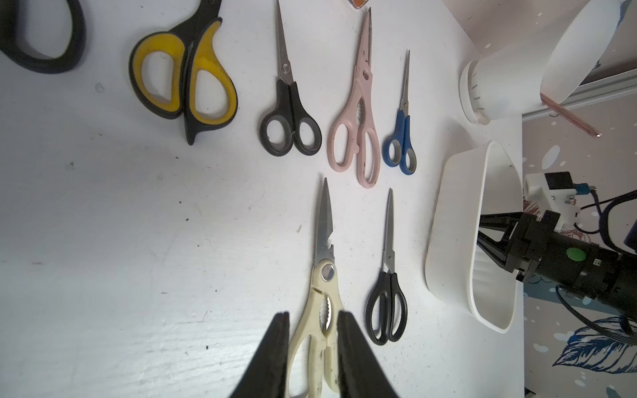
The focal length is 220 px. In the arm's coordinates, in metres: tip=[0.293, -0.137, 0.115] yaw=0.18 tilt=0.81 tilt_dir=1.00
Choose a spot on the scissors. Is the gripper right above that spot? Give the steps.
Scissors: pixel (362, 78)
Spot straight below the gripper: (240, 272)
Offset right in the image: about 0.131 m
Offset up in the image: about 0.190 m
Image right, in the arm's axes = (cos(yaw), sin(yaw)) = (cos(0.18), sin(0.18)) = (0.984, 0.179)
Image up, in the arm's axes = (-sin(yaw), cos(yaw)) = (-0.179, 0.984)
Move = offset right * image right + offset up * image up = 0.131 * (0.984, 0.179) + 0.190 * (-0.179, 0.984) = (0.095, 0.210) m
New position = tip + move = (0.293, -0.137) + (0.095, 0.210) = (0.388, 0.073) m
Distance to move = sqrt(0.095^2 + 0.210^2) = 0.230 m
Lined up (within 0.02 m)? 0.230 >= 0.02, so no
